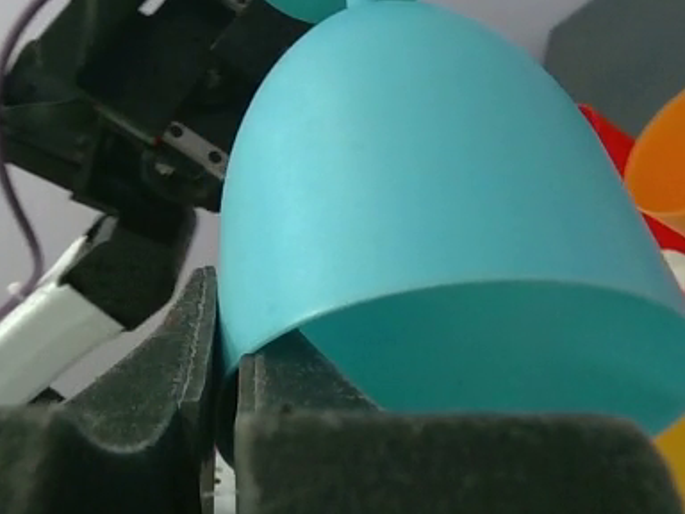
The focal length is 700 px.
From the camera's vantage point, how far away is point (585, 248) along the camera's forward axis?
3.84 inches

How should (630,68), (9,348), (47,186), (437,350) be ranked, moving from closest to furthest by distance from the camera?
(437,350) < (9,348) < (630,68) < (47,186)

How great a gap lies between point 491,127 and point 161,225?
310 mm

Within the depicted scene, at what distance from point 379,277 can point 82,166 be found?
0.322 m

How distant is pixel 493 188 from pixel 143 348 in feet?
0.176

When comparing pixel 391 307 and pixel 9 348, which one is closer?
pixel 391 307

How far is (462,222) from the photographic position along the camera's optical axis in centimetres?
9.5

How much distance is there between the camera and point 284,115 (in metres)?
0.123

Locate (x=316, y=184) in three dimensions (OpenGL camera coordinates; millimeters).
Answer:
(-4, 11, -106)

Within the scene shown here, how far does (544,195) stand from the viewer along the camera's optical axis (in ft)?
0.331

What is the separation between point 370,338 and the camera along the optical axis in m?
0.150

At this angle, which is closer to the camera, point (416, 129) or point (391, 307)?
point (416, 129)

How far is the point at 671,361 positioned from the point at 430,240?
61mm

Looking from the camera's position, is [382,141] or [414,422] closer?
[414,422]

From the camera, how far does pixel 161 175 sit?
37.0cm

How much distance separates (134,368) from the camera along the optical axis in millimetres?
90

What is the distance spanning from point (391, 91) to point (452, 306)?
5.4cm

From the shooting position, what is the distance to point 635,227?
11.1 cm

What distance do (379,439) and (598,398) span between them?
0.117m

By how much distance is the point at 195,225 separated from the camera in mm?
420

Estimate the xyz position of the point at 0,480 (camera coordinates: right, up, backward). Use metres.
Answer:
(-0.015, -0.010, -0.031)

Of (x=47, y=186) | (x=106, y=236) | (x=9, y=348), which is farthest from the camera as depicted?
(x=47, y=186)

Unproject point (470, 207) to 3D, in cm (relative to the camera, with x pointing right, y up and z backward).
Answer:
(1.7, 0.7, -9.7)
